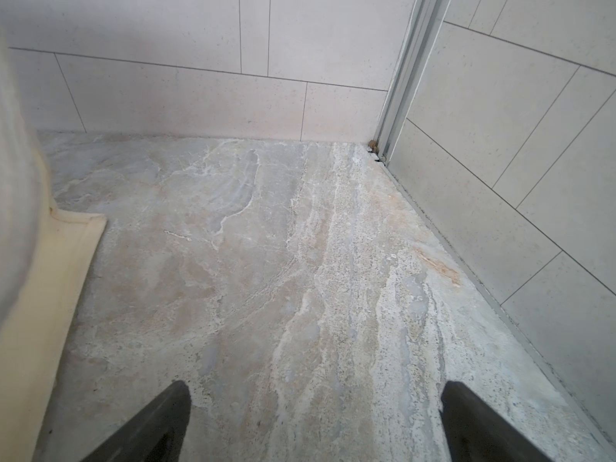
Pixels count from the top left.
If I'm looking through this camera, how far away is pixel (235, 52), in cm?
Its depth is about 36 centimeters.
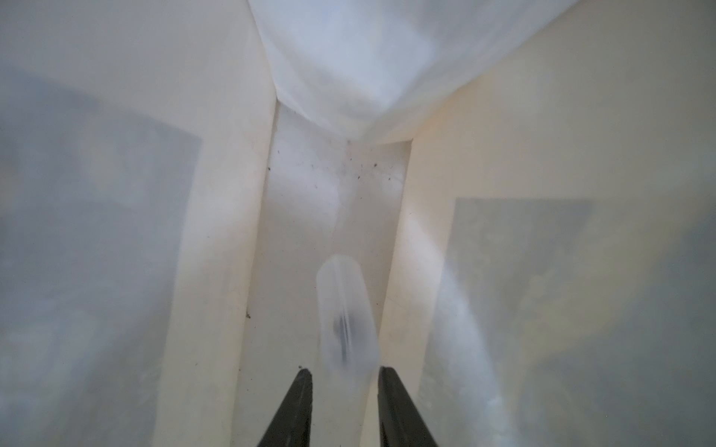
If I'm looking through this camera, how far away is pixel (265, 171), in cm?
Its depth is about 17 centimeters.
